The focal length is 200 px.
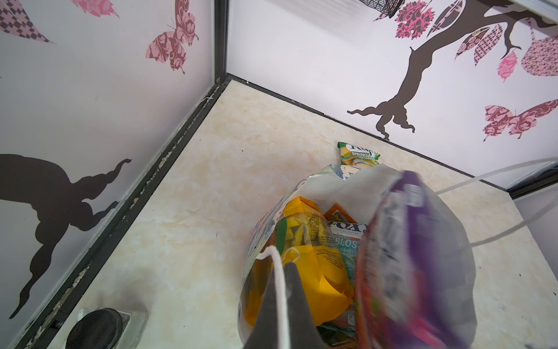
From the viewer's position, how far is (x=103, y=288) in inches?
11.77

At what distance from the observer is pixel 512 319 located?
459 millimetres

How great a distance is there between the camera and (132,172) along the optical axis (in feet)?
1.384

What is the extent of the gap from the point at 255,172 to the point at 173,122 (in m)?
0.255

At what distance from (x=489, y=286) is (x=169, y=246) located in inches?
29.81

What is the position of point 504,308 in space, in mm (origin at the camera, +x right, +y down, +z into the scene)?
(537, 323, 469)

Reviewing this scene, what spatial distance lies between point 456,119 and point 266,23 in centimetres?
67.4

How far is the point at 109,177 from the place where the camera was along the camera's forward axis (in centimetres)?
36.3

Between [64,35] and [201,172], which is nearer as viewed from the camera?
[64,35]

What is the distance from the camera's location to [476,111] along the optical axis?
0.618 metres

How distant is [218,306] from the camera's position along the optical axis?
32.5cm

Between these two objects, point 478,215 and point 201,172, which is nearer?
point 201,172

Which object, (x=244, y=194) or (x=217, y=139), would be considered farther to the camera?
(x=217, y=139)

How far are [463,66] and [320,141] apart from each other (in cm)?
43.3

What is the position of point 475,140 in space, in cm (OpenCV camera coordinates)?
(68.6, -8.1, 68.5)

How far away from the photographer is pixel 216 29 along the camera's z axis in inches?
21.78

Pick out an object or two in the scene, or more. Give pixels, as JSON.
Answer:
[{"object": "small glass jar", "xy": [103, 328]}, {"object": "blurred purple packet", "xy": [408, 257]}]

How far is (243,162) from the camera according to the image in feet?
1.606
